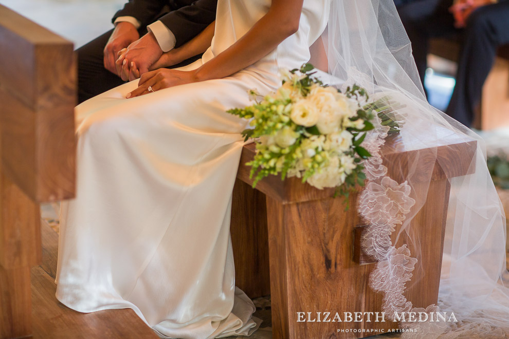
**Checking: how far is the wooden edge of bench at <399, 170> from my camera right now?
(A) 0.52 m (B) 0.75 m (C) 1.54 m (D) 1.08 m**
(C)

**Which has the larger distance to the camera, the white shirt cuff at <162, 35> or the bridal bouquet at <310, 131>?
(A) the white shirt cuff (B) the bridal bouquet**
(A)

**If you measured from the camera, would the spot at <283, 33> or the spot at <0, 94> be closer?
(A) the spot at <0, 94> (B) the spot at <283, 33>**
(A)

